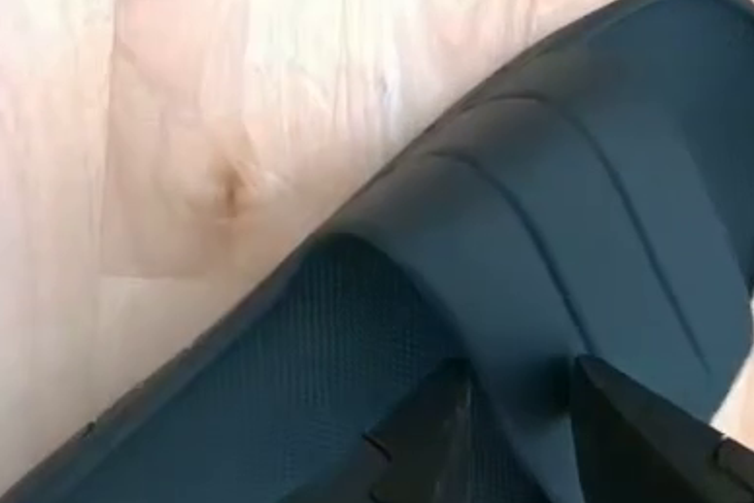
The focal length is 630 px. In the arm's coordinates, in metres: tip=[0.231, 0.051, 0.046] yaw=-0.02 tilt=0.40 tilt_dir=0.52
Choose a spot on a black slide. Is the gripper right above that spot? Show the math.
Black slide: at (560, 232)
Spot straight below the gripper: (497, 367)
Offset right in the picture ≈ 0.017 m
Offset up in the picture ≈ 0.024 m
Picture right, in the arm's axes = (cos(yaw), sin(yaw)) = (cos(-0.02), sin(-0.02)) = (1.000, -0.020)
Picture up, in the arm's axes = (-sin(yaw), cos(yaw)) = (0.020, 1.000)
Move = offset right × picture right + offset up × picture up = 0.017 × (1.000, -0.020) + 0.024 × (0.020, 1.000) = (0.017, 0.024) m
Goal = tip + move = (0.231, 0.051) + (0.017, 0.024) = (0.248, 0.075) m
Length of the move = √(0.017² + 0.024²) = 0.029 m
Lined up (within 0.02 m)? 0.029 ≥ 0.02, so no
